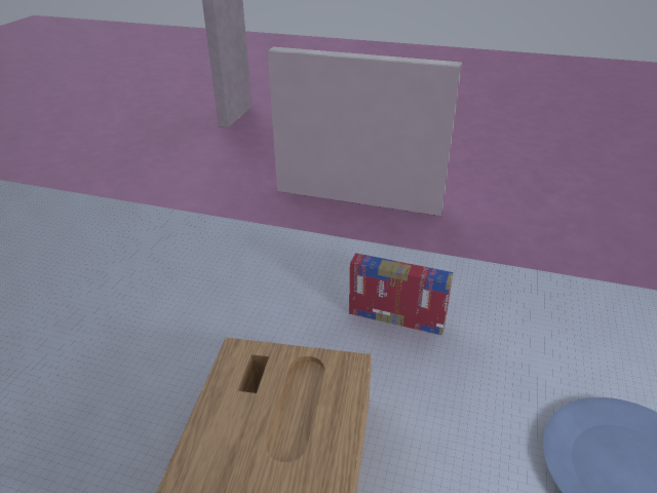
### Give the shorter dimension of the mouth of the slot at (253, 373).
1.9 cm

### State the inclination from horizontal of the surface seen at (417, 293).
90 degrees

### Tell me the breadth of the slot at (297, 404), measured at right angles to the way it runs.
3.6 cm

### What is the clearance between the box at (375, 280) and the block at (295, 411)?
12.7 cm

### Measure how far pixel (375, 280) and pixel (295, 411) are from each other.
21.7 cm

